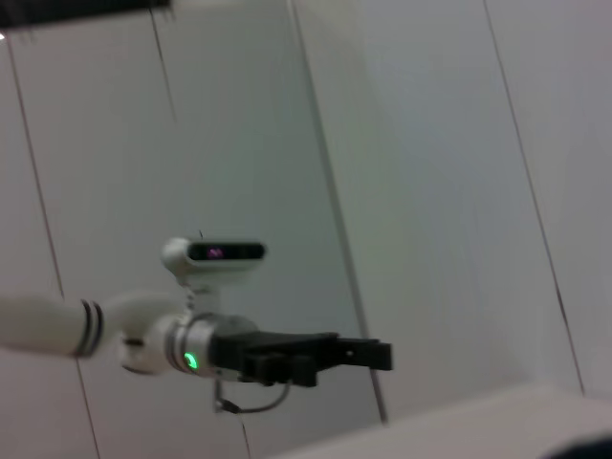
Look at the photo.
Along the viewing direction, how far away is the spot at pixel 527,292? Give it in cm.
approximately 85 cm
From the camera's point of view, is the spot at pixel 469,369 or the spot at pixel 120,58 farther away?
the spot at pixel 120,58
Could you estimate how far the spot at pixel 25,43 is from the camera? Give it in cm.
approximately 157 cm
hey which is further back, the spot at pixel 421,307 or the spot at pixel 164,195
the spot at pixel 164,195
is the spot at pixel 82,403 closer than 60 cm to the camera
(yes/no)
no
Q: distance between the spot at pixel 120,58 and the spot at pixel 527,292? Give it in cm.
approximately 126 cm
Taking depth into account, what's the distance between the spot at pixel 164,195 and the spot at pixel 469,369? Give it in cm.
approximately 94 cm
